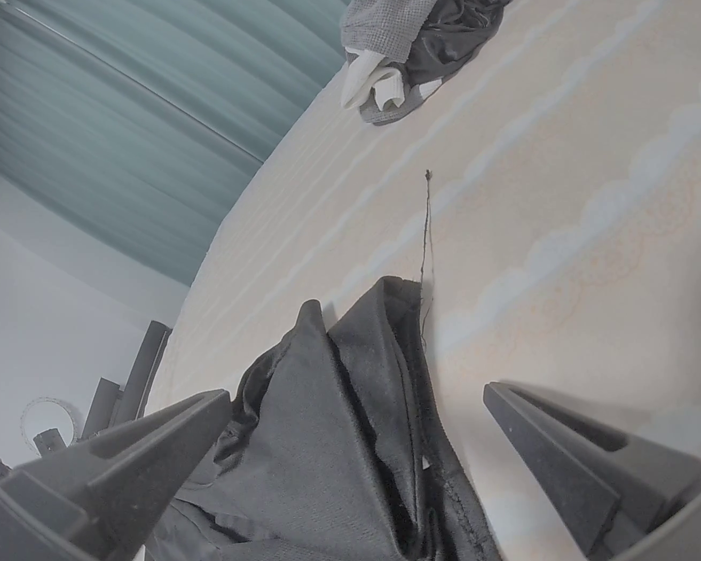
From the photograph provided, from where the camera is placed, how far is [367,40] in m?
0.193

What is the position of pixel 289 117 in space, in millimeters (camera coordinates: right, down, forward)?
(-347, -914, 1386)

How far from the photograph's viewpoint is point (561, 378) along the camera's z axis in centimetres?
7.7

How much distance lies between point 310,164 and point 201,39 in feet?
4.585

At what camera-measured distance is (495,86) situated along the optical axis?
160mm

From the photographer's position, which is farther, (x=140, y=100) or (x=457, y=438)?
(x=140, y=100)

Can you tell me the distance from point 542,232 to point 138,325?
287.3 cm

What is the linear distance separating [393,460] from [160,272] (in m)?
2.852

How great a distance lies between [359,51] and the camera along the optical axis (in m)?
0.228

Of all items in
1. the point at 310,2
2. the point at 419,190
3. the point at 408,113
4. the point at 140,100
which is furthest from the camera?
the point at 140,100

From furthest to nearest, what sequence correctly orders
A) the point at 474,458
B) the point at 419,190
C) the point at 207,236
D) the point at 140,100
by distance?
the point at 207,236
the point at 140,100
the point at 419,190
the point at 474,458

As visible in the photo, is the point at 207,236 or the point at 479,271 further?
the point at 207,236

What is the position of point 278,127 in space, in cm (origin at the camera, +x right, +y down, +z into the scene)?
(-42.1, -87.7, 142.9)

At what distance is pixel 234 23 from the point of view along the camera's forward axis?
992mm

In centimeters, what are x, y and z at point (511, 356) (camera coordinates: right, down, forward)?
(6.0, 2.9, 9.5)

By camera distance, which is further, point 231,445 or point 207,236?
point 207,236

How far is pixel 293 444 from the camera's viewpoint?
149 millimetres

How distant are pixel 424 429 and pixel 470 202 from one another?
4.55 inches

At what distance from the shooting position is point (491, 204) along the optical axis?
13.0 cm

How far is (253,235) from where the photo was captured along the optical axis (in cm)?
56.3

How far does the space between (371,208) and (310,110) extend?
0.919 metres

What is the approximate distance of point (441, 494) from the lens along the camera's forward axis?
0.291 feet

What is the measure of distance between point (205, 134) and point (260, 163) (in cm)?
39.8
